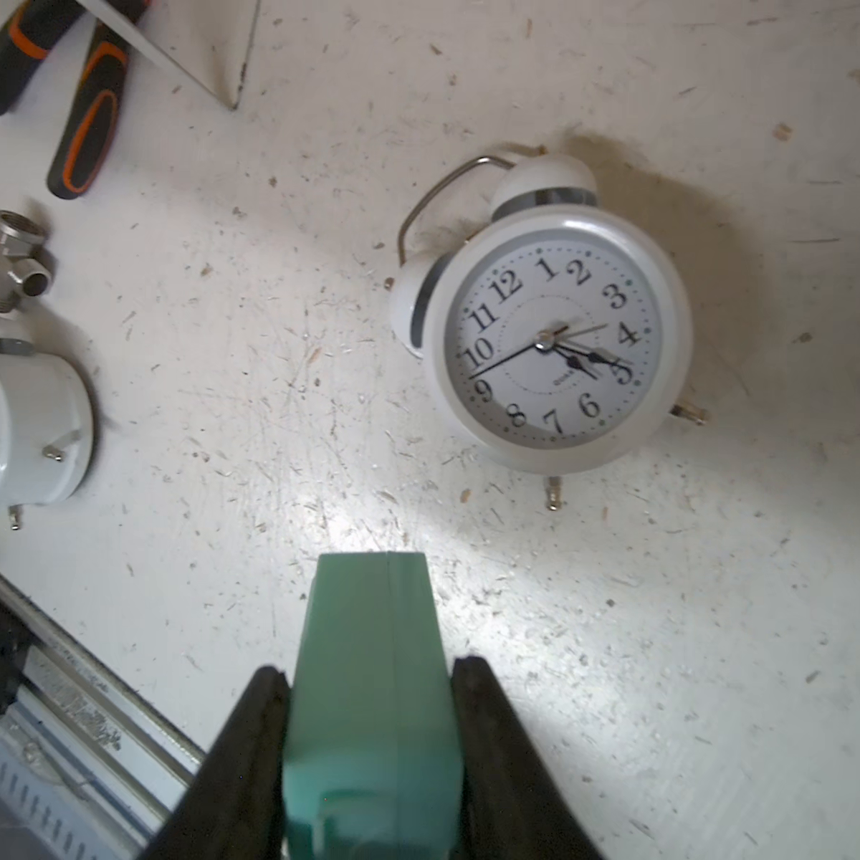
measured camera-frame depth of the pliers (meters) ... 0.254
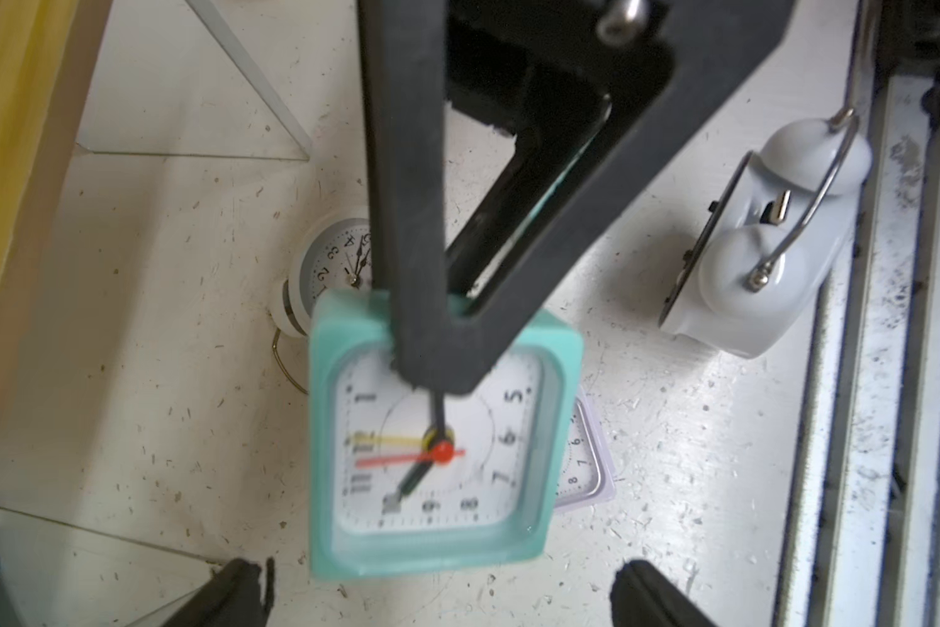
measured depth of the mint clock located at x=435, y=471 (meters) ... 0.097
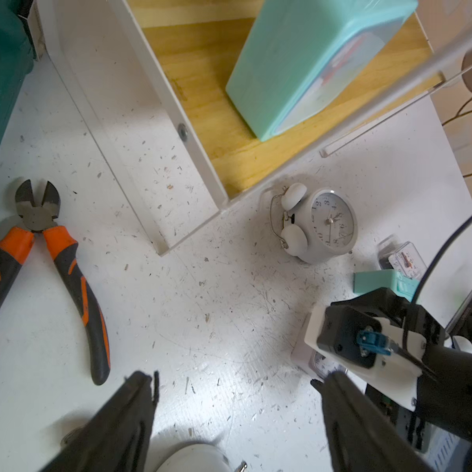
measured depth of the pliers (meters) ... 0.187
